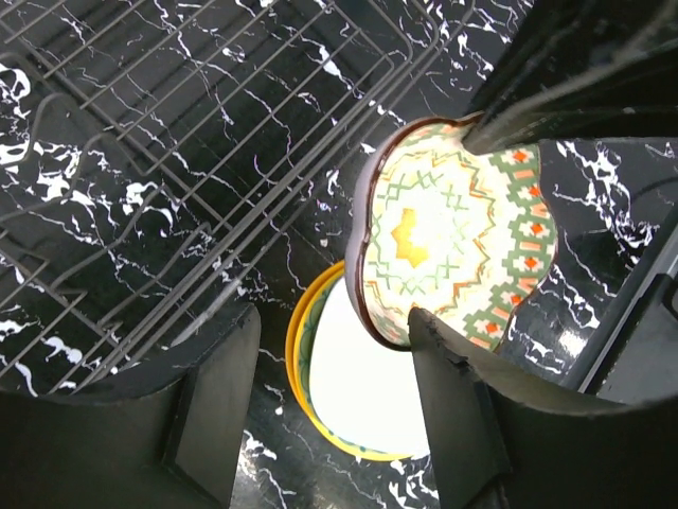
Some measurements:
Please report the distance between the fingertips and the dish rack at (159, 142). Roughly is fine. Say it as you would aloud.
two hundred thirty-seven millimetres

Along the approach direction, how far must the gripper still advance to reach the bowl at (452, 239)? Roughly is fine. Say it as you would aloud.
forty-seven millimetres

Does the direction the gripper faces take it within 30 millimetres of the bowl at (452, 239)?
nope

